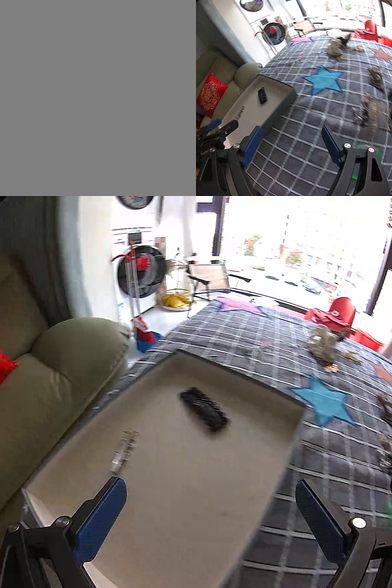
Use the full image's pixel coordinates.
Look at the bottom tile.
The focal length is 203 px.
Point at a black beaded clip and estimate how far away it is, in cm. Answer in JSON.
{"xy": [205, 409], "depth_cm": 25.2}
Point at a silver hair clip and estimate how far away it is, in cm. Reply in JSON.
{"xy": [124, 447], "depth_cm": 21.4}
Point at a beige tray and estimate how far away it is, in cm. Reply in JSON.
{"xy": [175, 524], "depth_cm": 17.2}
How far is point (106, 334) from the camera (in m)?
0.488
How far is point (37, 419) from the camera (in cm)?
35.9
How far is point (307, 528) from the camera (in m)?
0.177
